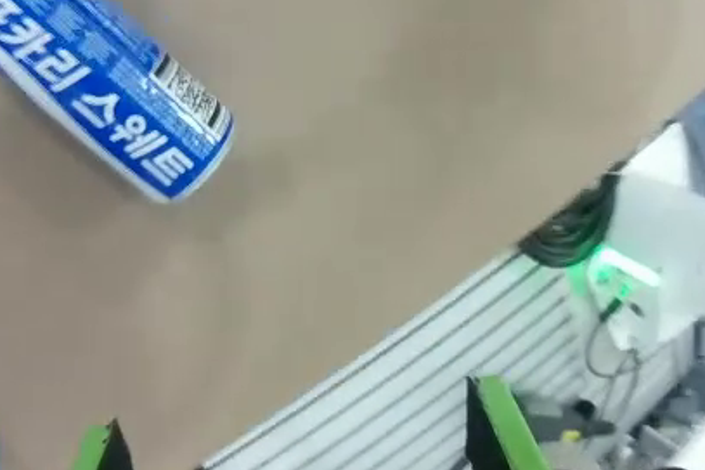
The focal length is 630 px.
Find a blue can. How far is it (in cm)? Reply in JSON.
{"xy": [19, 4], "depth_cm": 21.2}
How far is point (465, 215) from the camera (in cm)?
38.3
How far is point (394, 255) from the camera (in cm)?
36.9
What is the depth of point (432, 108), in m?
0.352
